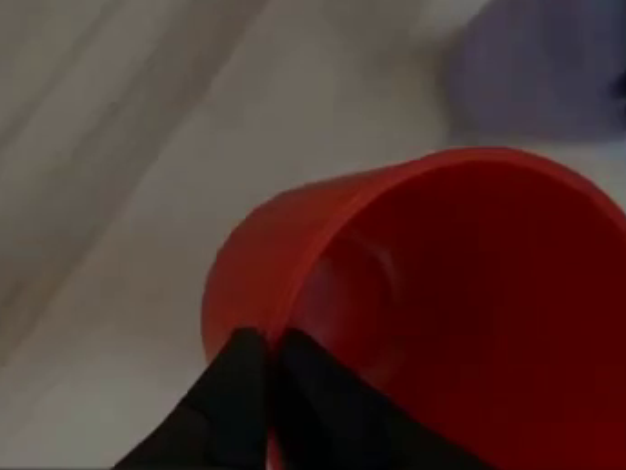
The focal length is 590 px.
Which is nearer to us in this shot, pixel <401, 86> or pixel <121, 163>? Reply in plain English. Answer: Between pixel <401, 86> and pixel <121, 163>, the one more in the foreground is pixel <121, 163>.
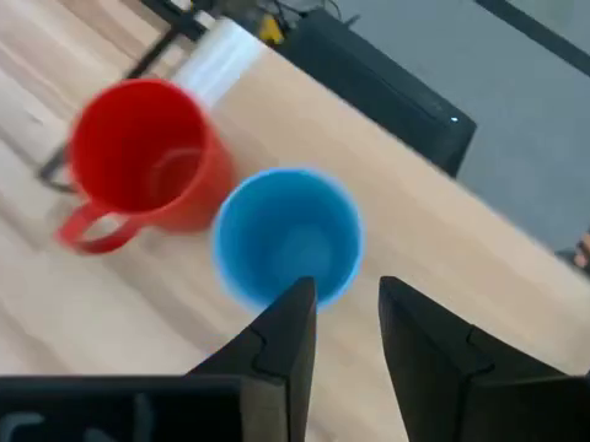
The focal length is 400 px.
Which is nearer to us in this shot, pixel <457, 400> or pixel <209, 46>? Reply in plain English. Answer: Between pixel <457, 400> and pixel <209, 46>, the one more in the foreground is pixel <457, 400>.
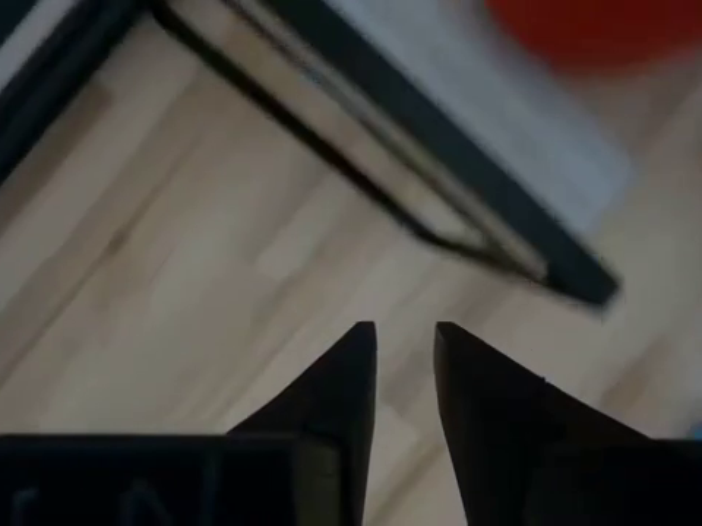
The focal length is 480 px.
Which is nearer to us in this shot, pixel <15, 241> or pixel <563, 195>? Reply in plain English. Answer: Between pixel <15, 241> and pixel <563, 195>, the one more in the foreground is pixel <563, 195>.
